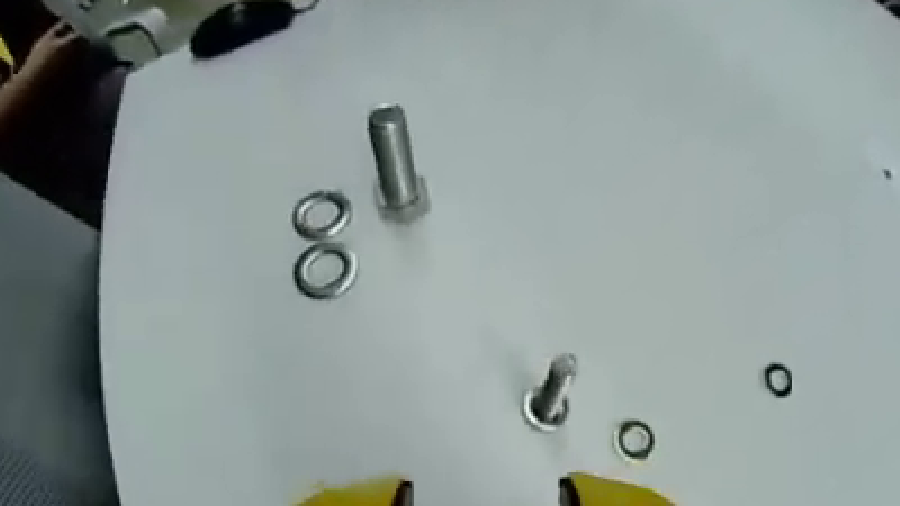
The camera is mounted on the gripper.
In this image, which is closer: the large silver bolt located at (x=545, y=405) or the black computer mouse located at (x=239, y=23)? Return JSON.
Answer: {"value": "large silver bolt"}
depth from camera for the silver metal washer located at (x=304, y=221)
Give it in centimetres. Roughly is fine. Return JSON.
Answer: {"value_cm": 27}
